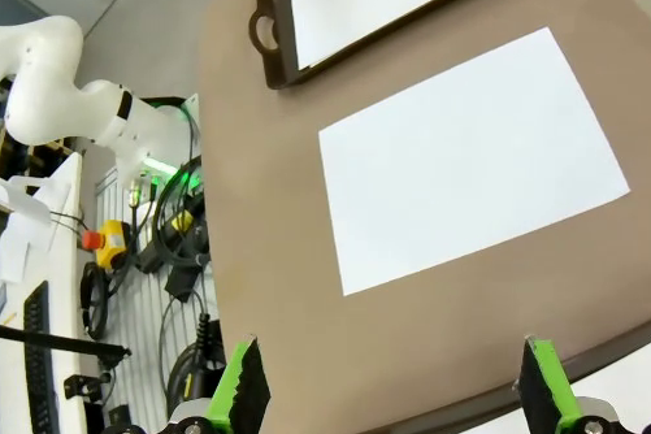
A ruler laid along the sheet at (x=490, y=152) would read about twenty-nine centimetres.
